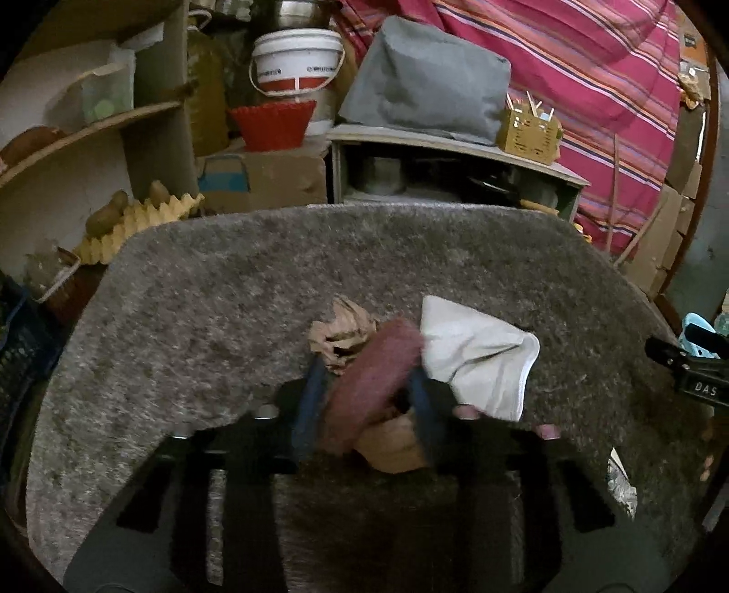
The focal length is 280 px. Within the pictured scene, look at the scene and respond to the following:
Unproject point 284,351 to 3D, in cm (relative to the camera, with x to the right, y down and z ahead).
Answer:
(-5.9, 4.4, 19.8)

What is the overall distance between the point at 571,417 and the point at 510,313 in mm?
113

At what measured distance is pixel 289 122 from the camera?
0.589 m

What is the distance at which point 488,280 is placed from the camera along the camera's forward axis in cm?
27.2

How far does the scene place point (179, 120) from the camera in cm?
47.5

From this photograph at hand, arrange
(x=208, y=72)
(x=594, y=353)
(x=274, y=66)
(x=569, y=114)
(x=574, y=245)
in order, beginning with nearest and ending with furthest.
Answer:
(x=594, y=353) < (x=574, y=245) < (x=208, y=72) < (x=274, y=66) < (x=569, y=114)

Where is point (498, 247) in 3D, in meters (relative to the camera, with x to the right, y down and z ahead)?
(0.168, -0.055, 0.324)

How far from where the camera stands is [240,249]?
11.23 inches

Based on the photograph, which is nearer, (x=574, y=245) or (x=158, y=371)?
(x=158, y=371)

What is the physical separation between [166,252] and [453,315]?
0.322m

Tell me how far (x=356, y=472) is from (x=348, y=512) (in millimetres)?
26

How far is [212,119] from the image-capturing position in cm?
62.9

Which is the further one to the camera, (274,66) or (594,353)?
(274,66)

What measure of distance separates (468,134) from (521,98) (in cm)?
44.4

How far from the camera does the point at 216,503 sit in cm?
10.7

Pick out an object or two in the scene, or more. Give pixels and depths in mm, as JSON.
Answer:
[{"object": "white cloth", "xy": [474, 355], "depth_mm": 170}, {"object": "gray fuzzy mat", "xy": [228, 310], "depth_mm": 224}]

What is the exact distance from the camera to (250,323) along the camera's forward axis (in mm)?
216

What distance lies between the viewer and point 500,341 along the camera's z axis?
172 mm
